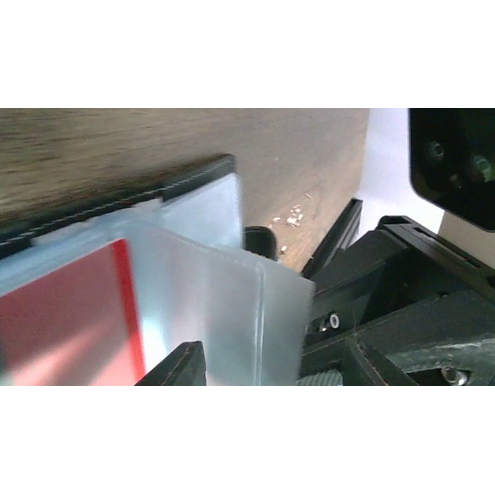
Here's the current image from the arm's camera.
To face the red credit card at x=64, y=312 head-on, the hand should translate 50mm to the left and 21mm up.
